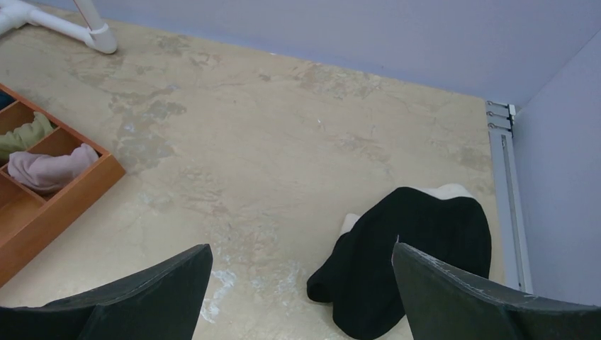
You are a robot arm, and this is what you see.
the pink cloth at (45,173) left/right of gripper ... left
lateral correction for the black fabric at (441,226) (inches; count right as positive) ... +7
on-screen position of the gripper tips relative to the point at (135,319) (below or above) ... above
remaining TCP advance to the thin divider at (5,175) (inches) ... 8
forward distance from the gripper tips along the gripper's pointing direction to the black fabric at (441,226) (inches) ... 6
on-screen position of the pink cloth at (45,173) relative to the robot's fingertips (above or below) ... above
